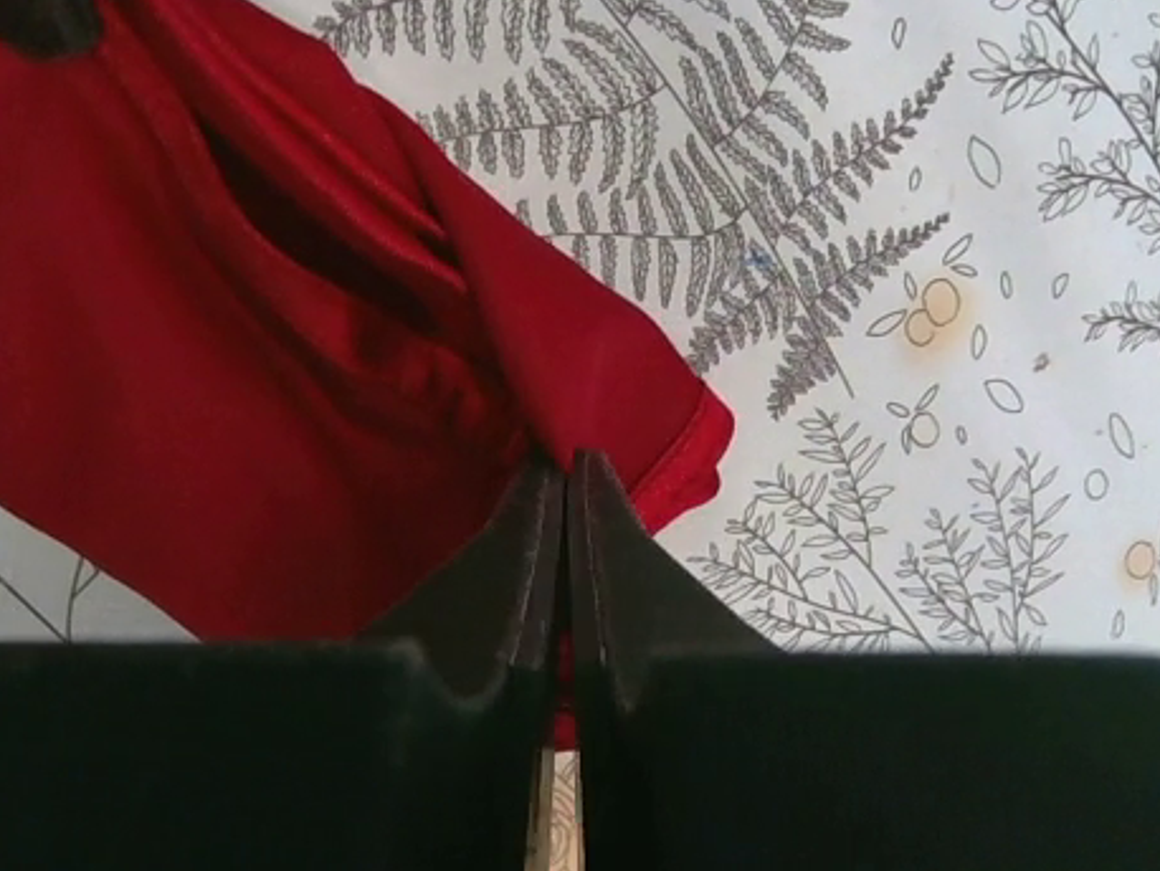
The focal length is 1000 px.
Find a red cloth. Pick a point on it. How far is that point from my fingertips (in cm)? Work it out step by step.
Where the fingertips would meet: at (566, 476), depth ≈ 14.9 cm
Red cloth: at (160, 279), depth ≈ 13.8 cm
Forward = object depth − fingertip depth = 13.8 − 14.9 = -1.1 cm
Right of the fingertips ≈ -5.6 cm
Down from the fingertips ≈ -2.9 cm
Straight-line distance = √(forward² + right² + down²) = √((-1.1)² + (-5.6)² + (-2.9)²) = 6.4 cm
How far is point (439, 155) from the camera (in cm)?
14.5
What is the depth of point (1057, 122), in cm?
18.7
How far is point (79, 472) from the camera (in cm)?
13.8
